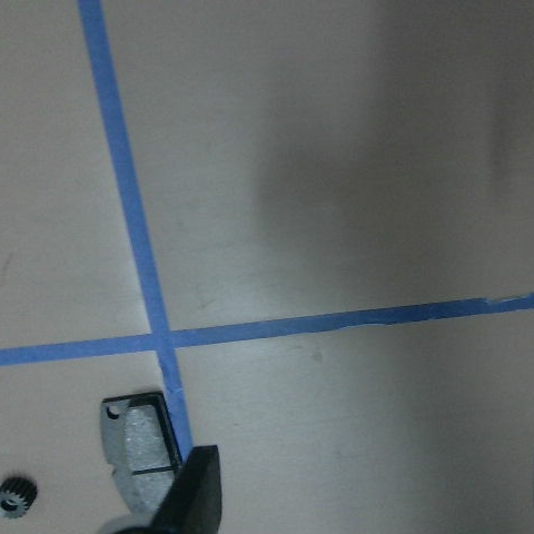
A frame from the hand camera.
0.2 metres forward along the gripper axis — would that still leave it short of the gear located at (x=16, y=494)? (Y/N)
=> N
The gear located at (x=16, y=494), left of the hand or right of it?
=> I'm going with left.
